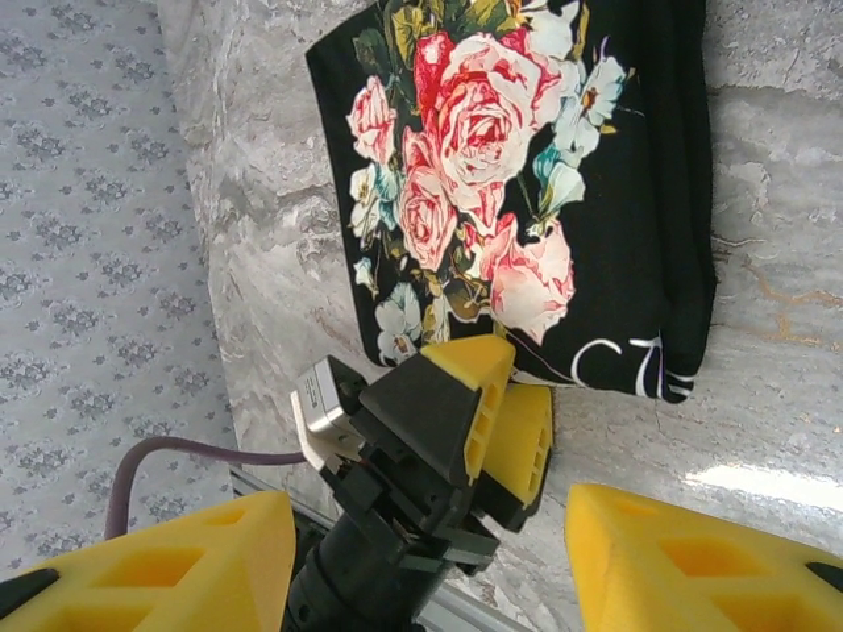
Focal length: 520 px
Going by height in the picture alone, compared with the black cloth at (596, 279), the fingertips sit lower.
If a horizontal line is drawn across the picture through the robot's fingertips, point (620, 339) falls above it.
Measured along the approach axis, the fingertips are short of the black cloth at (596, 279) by 11.7 cm.
